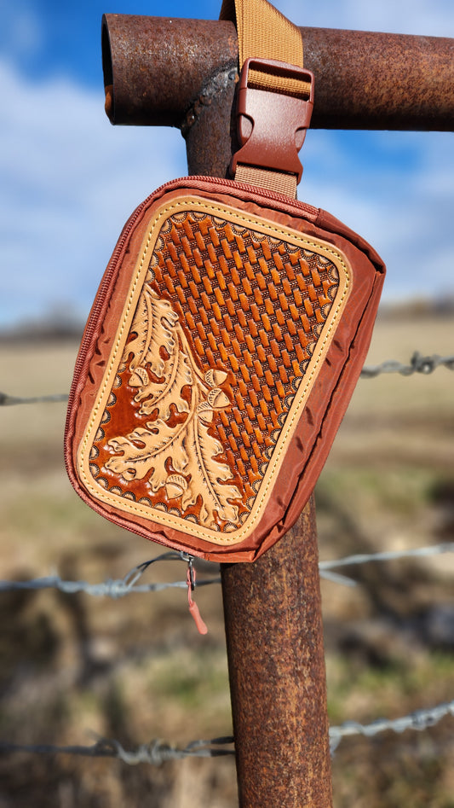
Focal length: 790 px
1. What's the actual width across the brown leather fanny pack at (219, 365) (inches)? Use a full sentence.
Measured across, the brown leather fanny pack at (219, 365) comes to 5.6 inches.
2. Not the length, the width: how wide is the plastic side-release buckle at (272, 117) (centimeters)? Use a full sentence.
The true width of the plastic side-release buckle at (272, 117) is 3.8 centimeters.
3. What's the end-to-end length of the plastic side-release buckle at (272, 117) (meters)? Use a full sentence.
Based on the photo, the length of the plastic side-release buckle at (272, 117) is estimated at 0.055 meters.
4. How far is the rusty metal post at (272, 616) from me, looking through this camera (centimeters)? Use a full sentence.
The camera is separated from the rusty metal post at (272, 616) by 44.7 centimeters.
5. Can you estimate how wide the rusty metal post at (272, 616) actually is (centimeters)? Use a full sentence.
A grasp on the rusty metal post at (272, 616) requires a jaw opening of about 5.4 centimeters.
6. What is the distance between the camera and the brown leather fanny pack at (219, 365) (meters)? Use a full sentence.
The brown leather fanny pack at (219, 365) appears at a camera distance of 0.420 meters.
